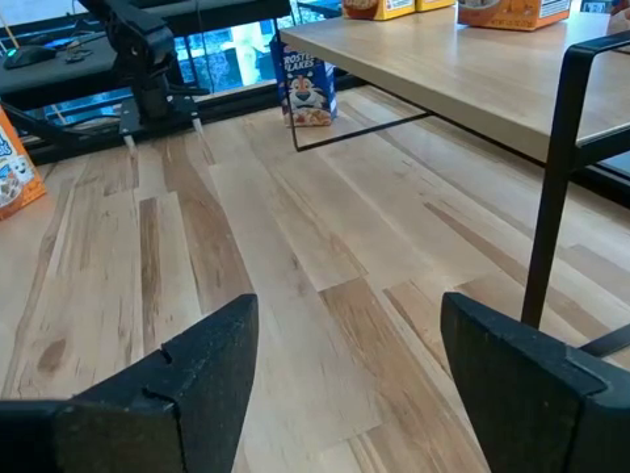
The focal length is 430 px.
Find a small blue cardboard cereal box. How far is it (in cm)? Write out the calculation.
Position in the image: (309, 78)
Opposite edges: (277, 85), (332, 79)
Size in the image = √((332 − 277)² + (85 − 79)²) = 55 px
Physical size ≈ 7.8 cm
Depth = focal length × physical size ÷ size in the image = 430 × 7.8 ÷ 55 = 61.0 cm
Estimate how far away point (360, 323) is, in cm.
29.6
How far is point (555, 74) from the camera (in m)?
0.22
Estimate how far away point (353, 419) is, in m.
0.24
